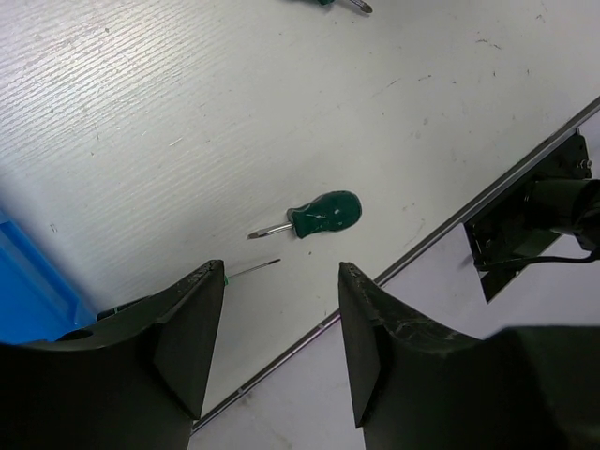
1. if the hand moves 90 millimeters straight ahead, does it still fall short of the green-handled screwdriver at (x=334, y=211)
Yep.
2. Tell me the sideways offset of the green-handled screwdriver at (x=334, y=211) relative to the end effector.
Right 0.039 meters.
